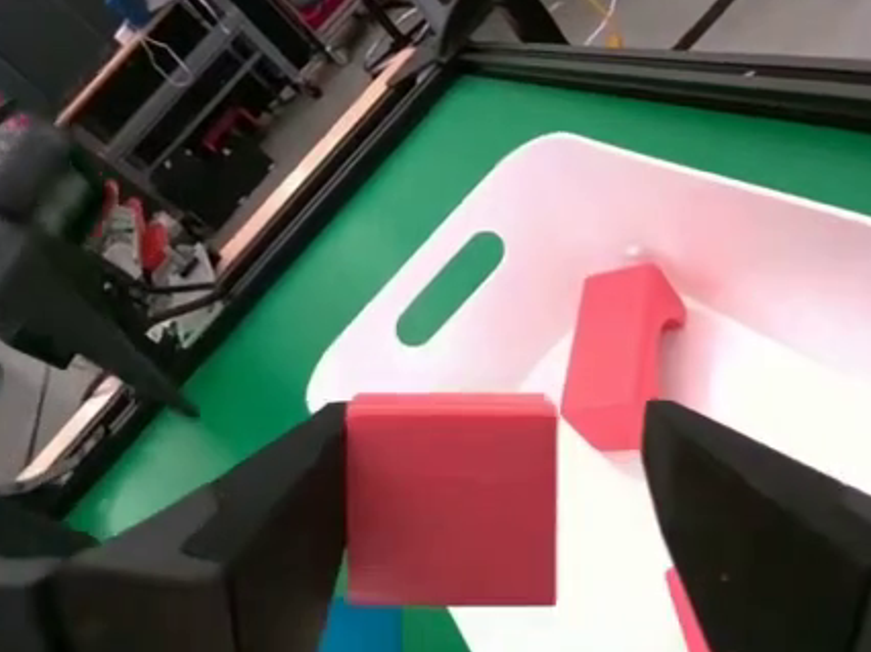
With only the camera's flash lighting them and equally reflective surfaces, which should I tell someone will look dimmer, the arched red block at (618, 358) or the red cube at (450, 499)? the arched red block
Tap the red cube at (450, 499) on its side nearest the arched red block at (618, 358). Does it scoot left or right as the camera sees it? left
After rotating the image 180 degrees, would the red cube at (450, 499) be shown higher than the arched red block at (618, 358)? yes
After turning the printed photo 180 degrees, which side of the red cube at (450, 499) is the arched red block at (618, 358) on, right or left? left
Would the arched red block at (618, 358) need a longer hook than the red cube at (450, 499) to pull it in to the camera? yes
